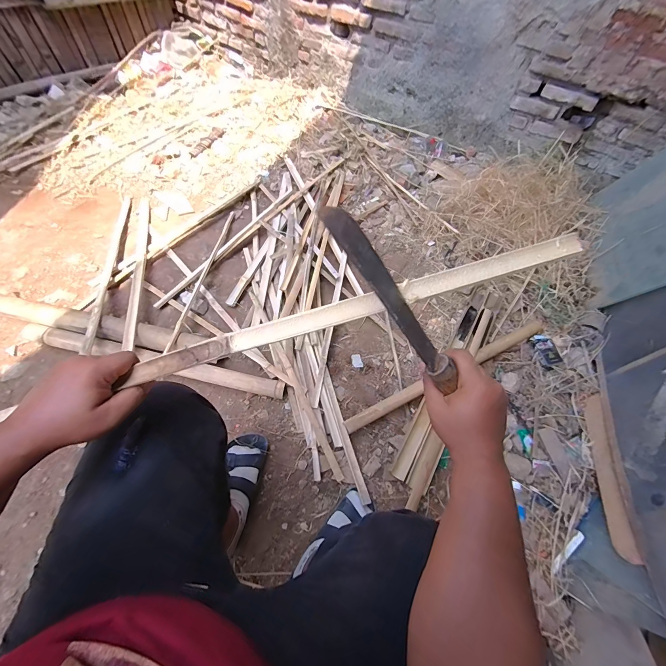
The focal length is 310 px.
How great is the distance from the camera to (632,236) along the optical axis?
1.153 m

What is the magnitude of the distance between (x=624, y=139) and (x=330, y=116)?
138.8 centimetres

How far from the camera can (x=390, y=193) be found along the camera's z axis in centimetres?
141.3

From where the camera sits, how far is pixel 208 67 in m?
1.987

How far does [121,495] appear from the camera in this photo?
0.378 m

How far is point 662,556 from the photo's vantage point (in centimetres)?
59.5

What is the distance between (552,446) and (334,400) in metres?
0.619

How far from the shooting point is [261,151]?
1.505m

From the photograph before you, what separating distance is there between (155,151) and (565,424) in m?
1.977

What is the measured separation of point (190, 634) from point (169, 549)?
10.1 cm

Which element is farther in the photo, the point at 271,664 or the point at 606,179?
the point at 606,179

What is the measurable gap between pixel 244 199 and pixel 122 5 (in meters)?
1.692

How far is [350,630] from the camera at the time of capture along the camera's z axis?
337 mm

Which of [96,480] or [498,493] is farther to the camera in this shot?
[96,480]

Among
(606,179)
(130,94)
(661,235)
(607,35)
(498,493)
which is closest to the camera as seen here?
(498,493)

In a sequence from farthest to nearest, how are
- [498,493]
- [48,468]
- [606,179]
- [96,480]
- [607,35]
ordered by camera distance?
[606,179]
[607,35]
[48,468]
[96,480]
[498,493]

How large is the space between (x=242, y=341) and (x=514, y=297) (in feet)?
3.575

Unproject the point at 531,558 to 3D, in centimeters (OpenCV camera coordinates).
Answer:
(47.2, 53.8, 73.5)

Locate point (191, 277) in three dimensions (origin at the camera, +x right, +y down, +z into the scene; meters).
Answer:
(-0.491, -0.191, 1.068)

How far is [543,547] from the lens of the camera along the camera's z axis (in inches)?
29.28

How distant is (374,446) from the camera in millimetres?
857

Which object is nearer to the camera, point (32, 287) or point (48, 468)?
point (48, 468)

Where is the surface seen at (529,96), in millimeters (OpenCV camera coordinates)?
(913, -1098, 1430)
